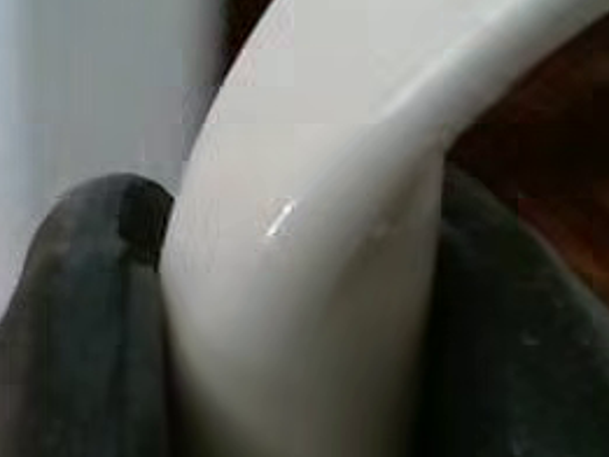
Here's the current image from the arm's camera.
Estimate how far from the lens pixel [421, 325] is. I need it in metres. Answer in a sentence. Pixel [421, 325] lies at roughly 0.070m from the camera.
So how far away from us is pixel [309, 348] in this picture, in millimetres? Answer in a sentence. Pixel [309, 348] is at a depth of 63mm.
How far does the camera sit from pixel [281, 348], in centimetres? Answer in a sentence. From the viewpoint of this photo, pixel [281, 348] is 6.3cm away.
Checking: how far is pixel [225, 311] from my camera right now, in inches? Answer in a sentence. The depth of pixel [225, 311] is 2.5in.
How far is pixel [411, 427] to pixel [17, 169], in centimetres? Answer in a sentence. The distance from pixel [411, 427] to pixel [17, 169] is 68.2cm.
